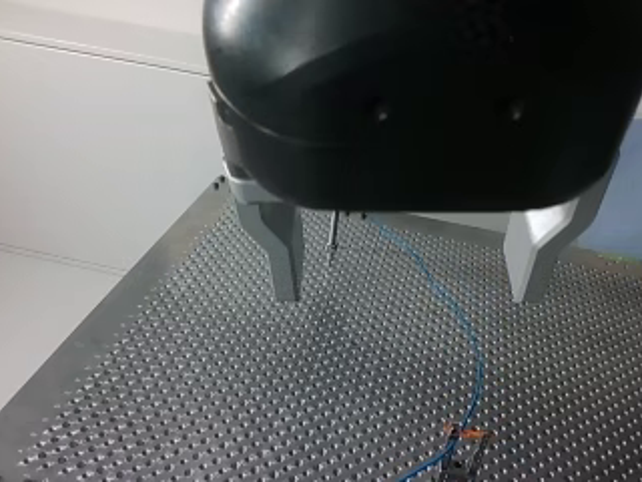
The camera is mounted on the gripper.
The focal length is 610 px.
Q1. how far away is the spot at x=410, y=428 from the camera in this shot
(in inches)
A1. 26.3 in

Q2. What's the depth of the spot at x=5, y=414 in this frame? (in inches)
A2. 25.3 in

Q3. Depth to the spot at x=311, y=434, please. (in inches)
A3. 25.6 in

Q4. Range to the spot at x=366, y=256? (in inches)
A4. 37.8 in

Q5. Guess how far the spot at x=83, y=41 is from the lens. (in inches)
A5. 62.7 in

Q6. camera to the spot at x=422, y=438 distance pls
(in inches)
A6. 25.9 in

Q7. Say how far the spot at x=366, y=256 is from the spot at x=311, y=434. (in inches)
A7. 14.5 in

Q8. So how far away from us is the spot at x=442, y=456 in this picture? (in inches)
A8. 25.0 in

